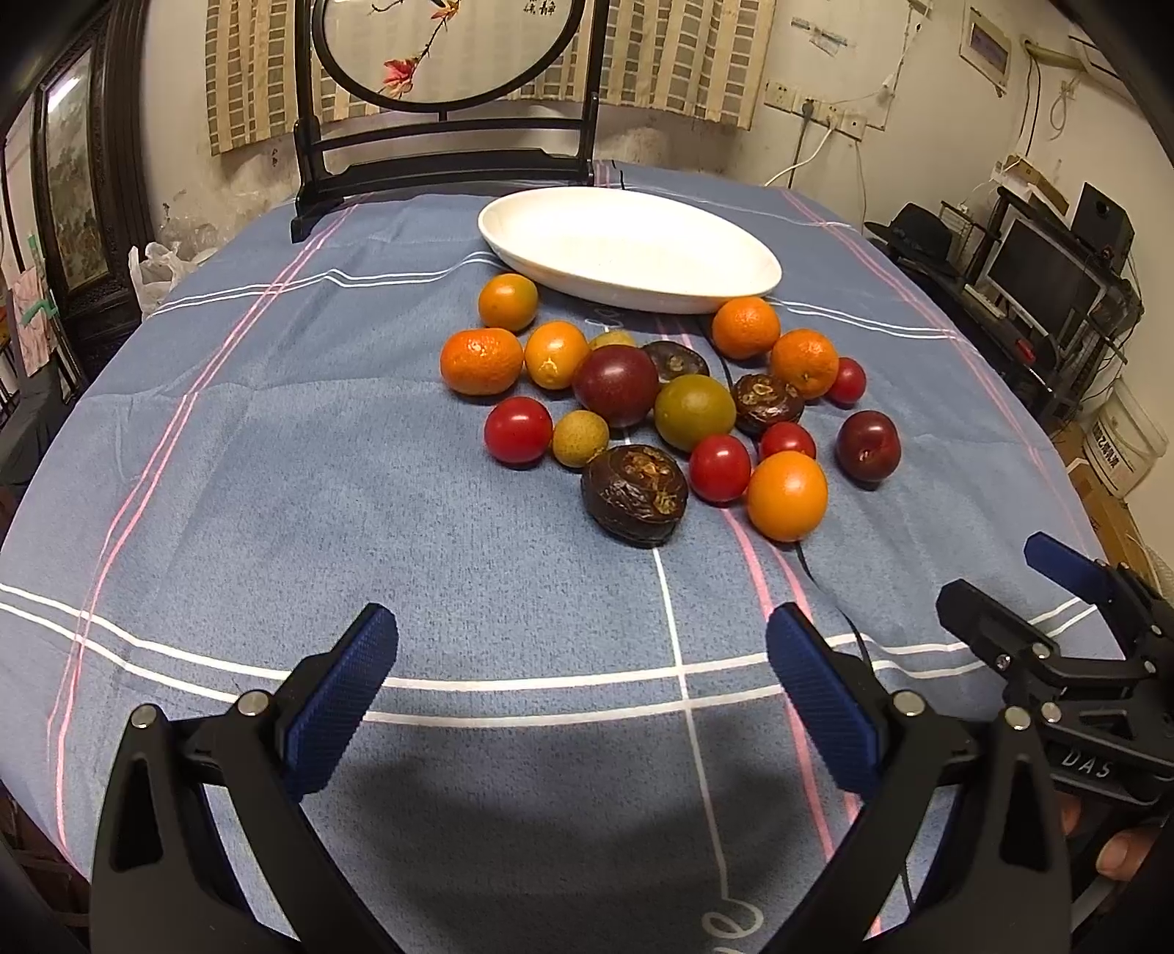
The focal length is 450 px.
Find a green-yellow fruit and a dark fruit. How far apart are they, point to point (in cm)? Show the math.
Green-yellow fruit: at (580, 435), depth ≈ 19.3 cm
Dark fruit: at (617, 382), depth ≈ 20.2 cm
Offset in the image plane ≈ 3.0 cm
Depth offset = 20.2 - 19.3 = 0.9 cm
Straight-line distance = √(offset in the image plane² + depth offset²) = √(3.0² + 0.9²) = 3.1 cm
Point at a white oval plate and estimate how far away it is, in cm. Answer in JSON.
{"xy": [609, 246], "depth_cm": 36.1}
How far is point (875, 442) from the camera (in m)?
0.20
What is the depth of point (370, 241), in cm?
35.9
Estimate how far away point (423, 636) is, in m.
0.15
